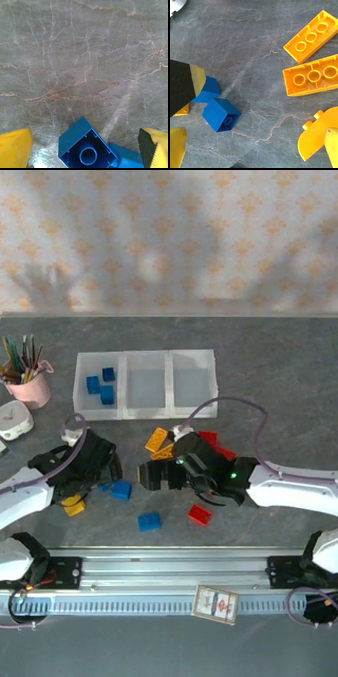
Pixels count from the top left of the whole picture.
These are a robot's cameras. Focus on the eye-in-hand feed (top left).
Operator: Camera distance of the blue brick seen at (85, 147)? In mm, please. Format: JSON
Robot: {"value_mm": 100}
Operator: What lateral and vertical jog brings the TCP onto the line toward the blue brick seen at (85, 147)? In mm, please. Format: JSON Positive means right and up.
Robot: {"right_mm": 1, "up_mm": -13}
